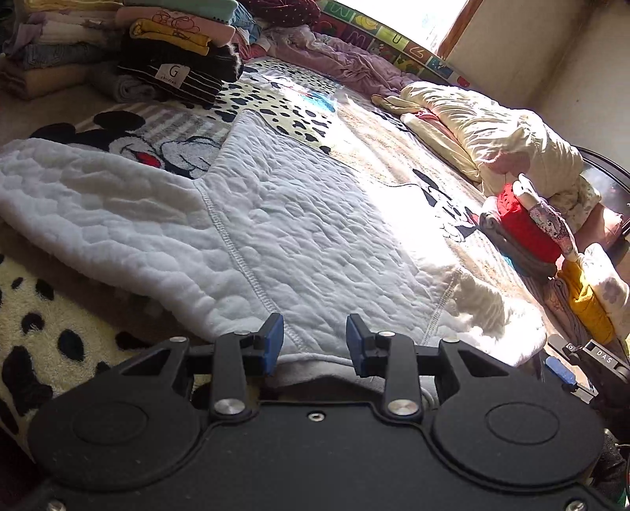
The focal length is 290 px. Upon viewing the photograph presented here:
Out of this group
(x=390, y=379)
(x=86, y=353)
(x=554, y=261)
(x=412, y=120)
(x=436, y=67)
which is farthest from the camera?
(x=436, y=67)

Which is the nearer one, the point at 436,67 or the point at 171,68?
the point at 171,68

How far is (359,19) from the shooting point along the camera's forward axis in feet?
4.11

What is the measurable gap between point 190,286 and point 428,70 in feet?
6.00

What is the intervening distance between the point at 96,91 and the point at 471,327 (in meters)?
0.59

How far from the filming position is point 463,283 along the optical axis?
27.8 centimetres

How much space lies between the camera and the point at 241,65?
1.368ft

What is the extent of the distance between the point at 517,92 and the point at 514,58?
0.786ft

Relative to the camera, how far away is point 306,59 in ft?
3.53

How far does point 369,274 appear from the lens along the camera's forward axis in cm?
26.1

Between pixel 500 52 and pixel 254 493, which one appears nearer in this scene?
pixel 254 493

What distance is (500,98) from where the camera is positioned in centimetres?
144.9

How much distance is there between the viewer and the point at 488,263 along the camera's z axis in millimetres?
453

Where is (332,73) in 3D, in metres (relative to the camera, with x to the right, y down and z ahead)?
(0.073, -0.804, 1.137)

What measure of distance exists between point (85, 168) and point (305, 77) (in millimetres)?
974

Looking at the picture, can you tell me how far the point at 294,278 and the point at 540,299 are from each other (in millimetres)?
560

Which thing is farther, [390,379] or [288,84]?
[288,84]

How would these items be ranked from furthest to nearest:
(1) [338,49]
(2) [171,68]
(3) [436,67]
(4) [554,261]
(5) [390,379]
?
(3) [436,67], (1) [338,49], (4) [554,261], (2) [171,68], (5) [390,379]

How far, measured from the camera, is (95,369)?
0.12 meters

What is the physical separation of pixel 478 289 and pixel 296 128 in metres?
0.37

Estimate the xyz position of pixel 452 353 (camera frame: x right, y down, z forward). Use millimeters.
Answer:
(43, 32, 82)

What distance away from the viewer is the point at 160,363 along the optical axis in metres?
0.08

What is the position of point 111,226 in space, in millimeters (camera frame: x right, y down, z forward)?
(-137, -18, 161)
